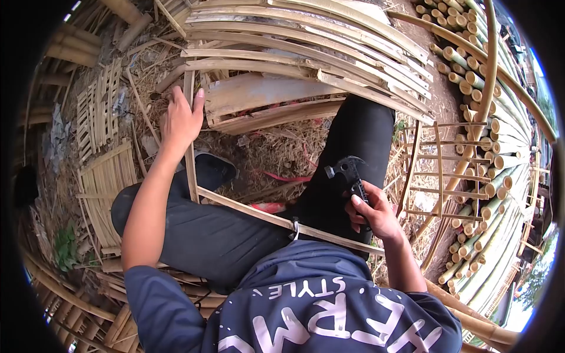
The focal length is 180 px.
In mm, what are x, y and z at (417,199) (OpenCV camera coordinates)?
(786, 105, 878)

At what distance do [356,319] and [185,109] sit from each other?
0.436 m

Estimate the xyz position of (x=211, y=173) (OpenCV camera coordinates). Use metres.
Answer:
(-0.247, -0.029, 0.557)

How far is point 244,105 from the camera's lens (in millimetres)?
373

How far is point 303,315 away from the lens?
0.206m

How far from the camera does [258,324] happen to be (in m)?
0.188

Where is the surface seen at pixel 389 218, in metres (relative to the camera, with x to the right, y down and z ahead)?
(0.186, 0.066, 0.288)

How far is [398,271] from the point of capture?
30.0cm

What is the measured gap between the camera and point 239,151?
0.715 metres

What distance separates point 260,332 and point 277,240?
0.746ft

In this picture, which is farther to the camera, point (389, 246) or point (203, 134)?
point (203, 134)

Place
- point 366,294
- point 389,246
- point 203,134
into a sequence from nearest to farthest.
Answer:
point 366,294, point 389,246, point 203,134

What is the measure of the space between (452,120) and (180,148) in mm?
1563

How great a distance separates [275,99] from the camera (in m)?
0.377

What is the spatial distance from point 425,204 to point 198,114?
122.7 cm

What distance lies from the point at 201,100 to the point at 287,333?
414 mm

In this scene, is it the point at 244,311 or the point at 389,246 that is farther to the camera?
the point at 389,246

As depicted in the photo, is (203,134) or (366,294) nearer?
(366,294)

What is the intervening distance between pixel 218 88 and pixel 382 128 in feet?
1.196

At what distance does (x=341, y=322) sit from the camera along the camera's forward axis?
0.173 meters

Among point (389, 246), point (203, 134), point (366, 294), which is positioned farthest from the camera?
point (203, 134)

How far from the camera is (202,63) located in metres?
0.257

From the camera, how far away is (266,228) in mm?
411
